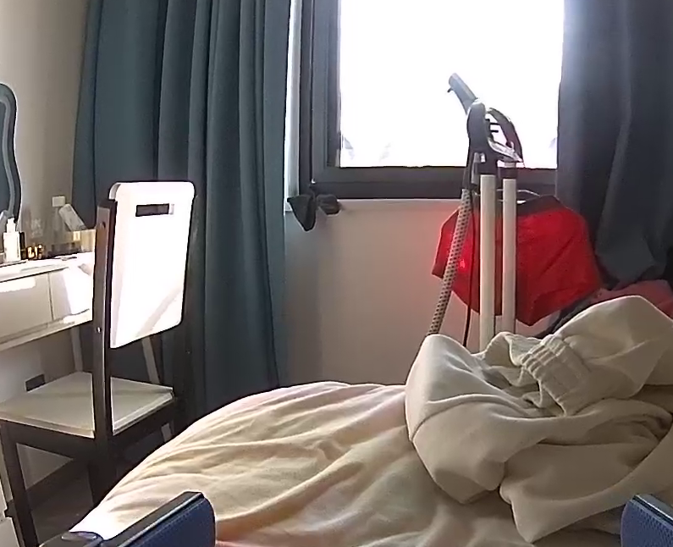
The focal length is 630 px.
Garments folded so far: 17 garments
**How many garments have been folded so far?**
So far, 17 garments have been folded.

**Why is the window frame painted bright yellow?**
The window frame isn't yellow; it is dark, close to black.

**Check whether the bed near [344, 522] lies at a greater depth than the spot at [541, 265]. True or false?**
false

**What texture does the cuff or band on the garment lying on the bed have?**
It has a gathered, ribbed texture.

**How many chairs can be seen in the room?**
One chair

